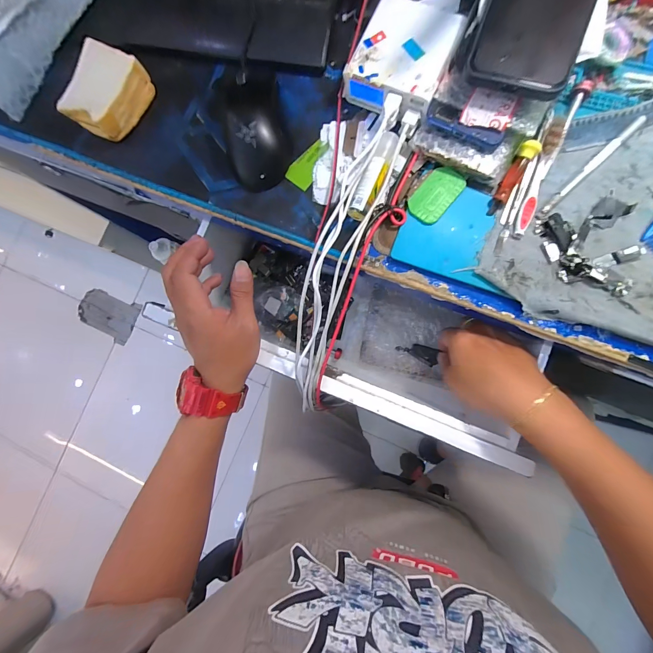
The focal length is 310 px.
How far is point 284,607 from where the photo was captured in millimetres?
235

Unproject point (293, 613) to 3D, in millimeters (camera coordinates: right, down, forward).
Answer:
(-24, 212, 230)

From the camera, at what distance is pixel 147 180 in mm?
357

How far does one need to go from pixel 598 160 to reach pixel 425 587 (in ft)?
1.367

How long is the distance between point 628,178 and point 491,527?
498mm

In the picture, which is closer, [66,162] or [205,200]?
[205,200]

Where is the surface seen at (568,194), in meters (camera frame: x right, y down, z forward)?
(0.225, -0.122, 0.290)

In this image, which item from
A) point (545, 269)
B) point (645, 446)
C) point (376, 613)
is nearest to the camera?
point (376, 613)

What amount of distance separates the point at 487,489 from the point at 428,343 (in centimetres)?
26.8

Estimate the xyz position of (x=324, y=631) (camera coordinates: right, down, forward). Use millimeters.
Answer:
(-2, 213, 218)

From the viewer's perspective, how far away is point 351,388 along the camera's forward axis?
34.6 centimetres

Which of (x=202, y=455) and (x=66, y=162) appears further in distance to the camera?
(x=66, y=162)

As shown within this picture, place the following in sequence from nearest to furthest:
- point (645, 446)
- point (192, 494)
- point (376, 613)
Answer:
1. point (376, 613)
2. point (192, 494)
3. point (645, 446)

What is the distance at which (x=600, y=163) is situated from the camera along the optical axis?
0.285 m

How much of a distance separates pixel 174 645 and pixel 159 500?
0.384ft

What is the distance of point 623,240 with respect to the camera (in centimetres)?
28.2

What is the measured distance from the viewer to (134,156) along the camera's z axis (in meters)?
0.364

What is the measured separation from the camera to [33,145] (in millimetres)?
386

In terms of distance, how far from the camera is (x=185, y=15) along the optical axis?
0.363 meters

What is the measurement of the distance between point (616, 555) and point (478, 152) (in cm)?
36.5

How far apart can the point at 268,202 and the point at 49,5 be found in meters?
0.314

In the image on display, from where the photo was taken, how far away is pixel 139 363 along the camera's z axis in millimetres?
1283

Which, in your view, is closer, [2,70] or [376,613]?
[376,613]
